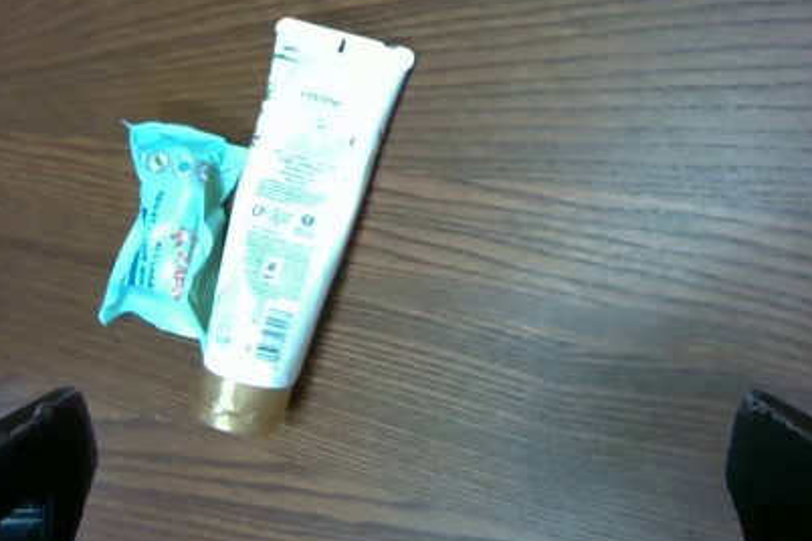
Q: If the teal packet seen at (186,160) were knocked directly away from the tube, would it slide toward the right or left edge of the picture?
A: left
Q: After turning the image 90 degrees counterclockwise, is the tube above or below the teal packet seen at (186,160)?
A: above
